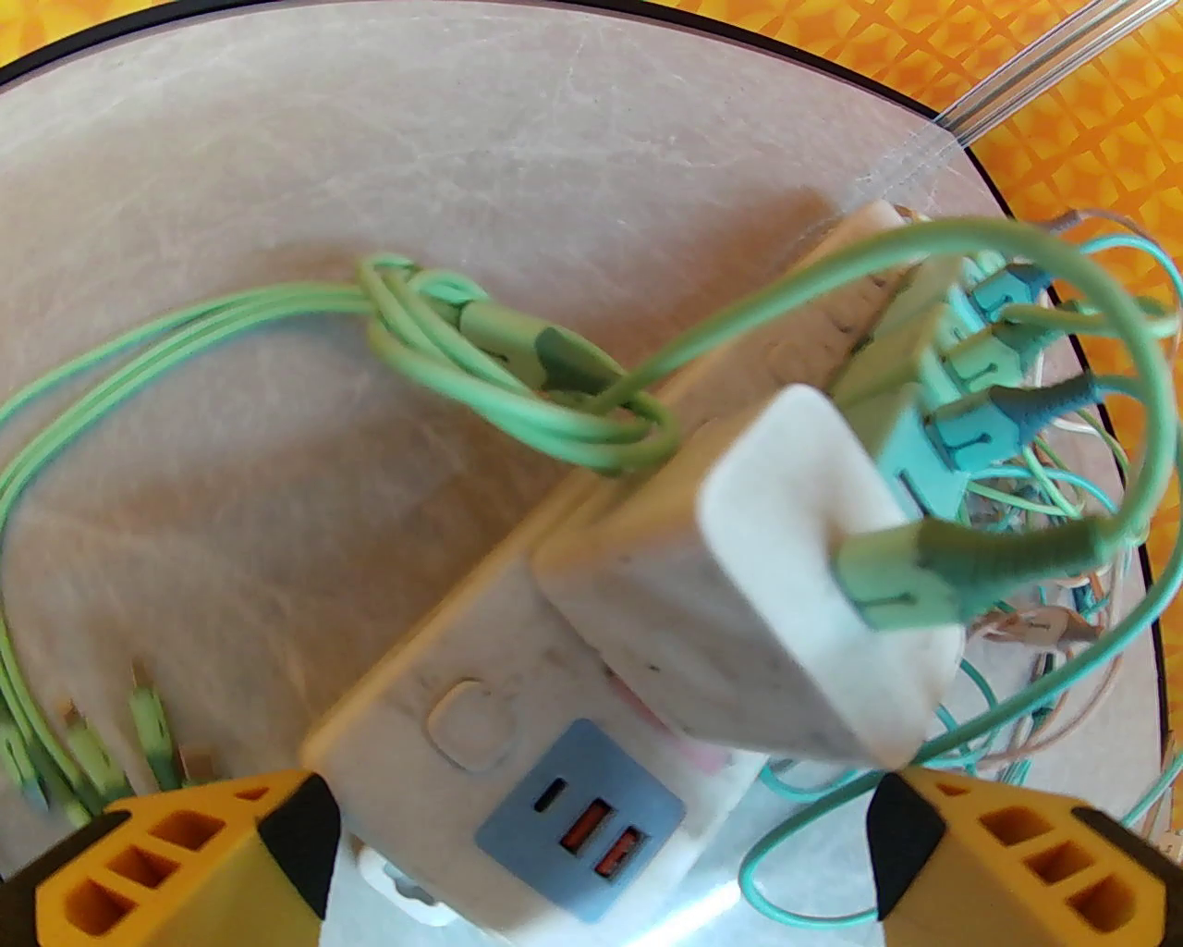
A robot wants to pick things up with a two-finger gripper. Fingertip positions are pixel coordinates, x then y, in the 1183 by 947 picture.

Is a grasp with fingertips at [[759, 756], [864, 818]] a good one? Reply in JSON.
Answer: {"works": true}

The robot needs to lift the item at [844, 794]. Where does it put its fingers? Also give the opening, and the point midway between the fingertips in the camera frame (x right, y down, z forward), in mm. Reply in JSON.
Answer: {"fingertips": [[750, 874], [850, 755]], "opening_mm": 52, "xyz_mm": [66, 95, 160]}

